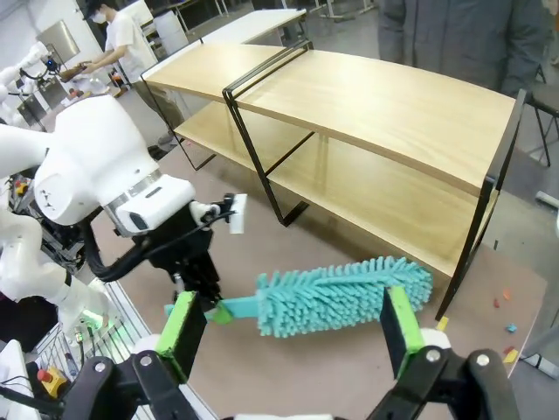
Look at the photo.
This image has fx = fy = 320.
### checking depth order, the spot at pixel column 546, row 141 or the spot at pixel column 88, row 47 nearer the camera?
The spot at pixel column 546, row 141.

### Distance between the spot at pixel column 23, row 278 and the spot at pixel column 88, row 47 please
6.4 meters.

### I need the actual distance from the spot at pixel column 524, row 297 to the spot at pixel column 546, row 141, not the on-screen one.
1.9 meters.

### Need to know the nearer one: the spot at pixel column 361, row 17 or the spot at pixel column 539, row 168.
The spot at pixel column 539, row 168.

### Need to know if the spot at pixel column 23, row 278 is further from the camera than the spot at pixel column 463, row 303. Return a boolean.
True

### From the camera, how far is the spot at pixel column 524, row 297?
0.5 meters.

